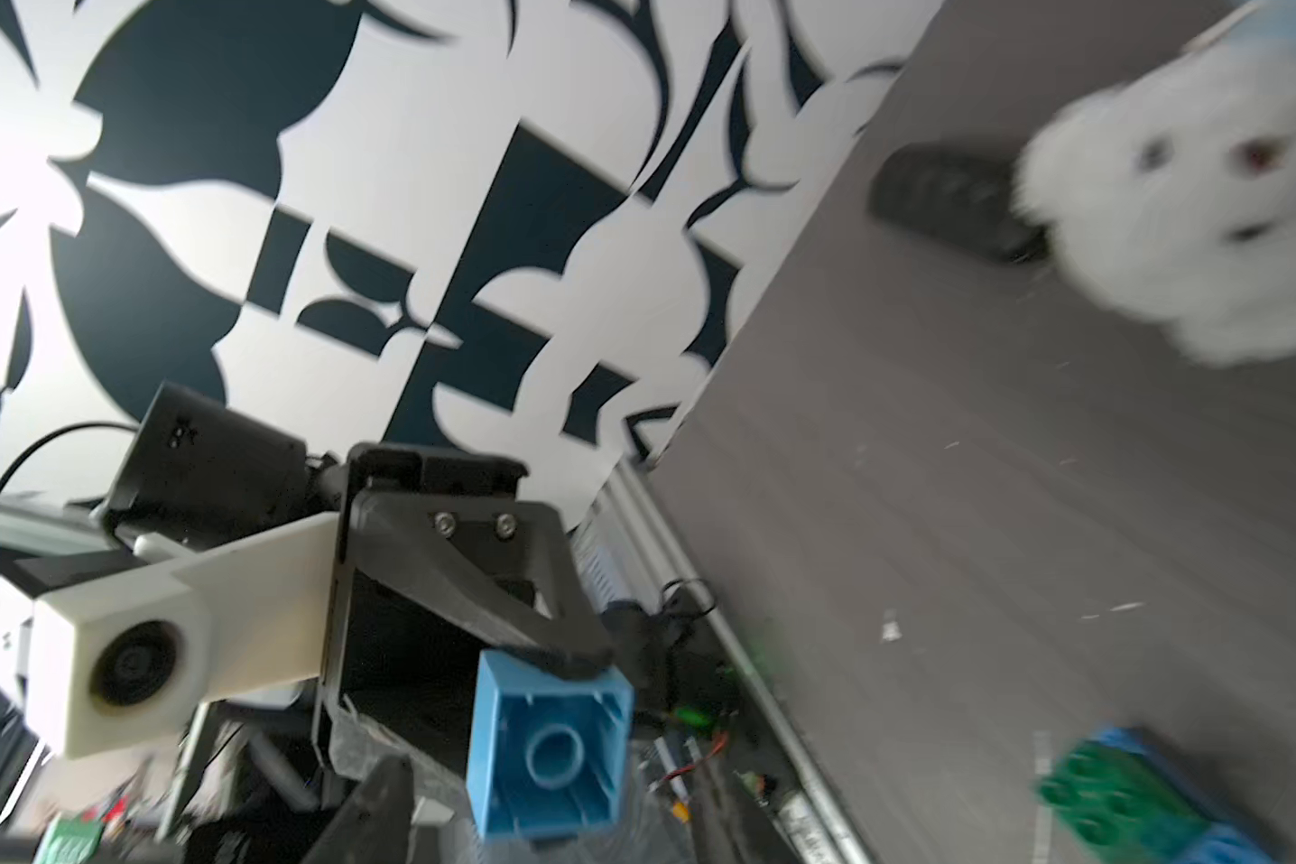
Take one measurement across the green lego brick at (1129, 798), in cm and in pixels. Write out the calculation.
True size ≈ 3.9 cm
Opposite edges: (1085, 843), (1155, 773)
Apparent size = √((1155 - 1085)² + (843 - 773)²) = 99 px
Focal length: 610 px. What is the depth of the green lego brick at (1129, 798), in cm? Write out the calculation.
Depth = focal length × true size / apparent size = 610 × 3.9 / 99 = 24.0 cm
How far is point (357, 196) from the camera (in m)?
0.575
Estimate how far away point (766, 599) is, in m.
0.524
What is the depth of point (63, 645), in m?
0.131
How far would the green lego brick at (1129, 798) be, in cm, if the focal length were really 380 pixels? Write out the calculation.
Depth = focal length × true size / apparent size = 380 × 3.9 / 99 = 15.0 cm
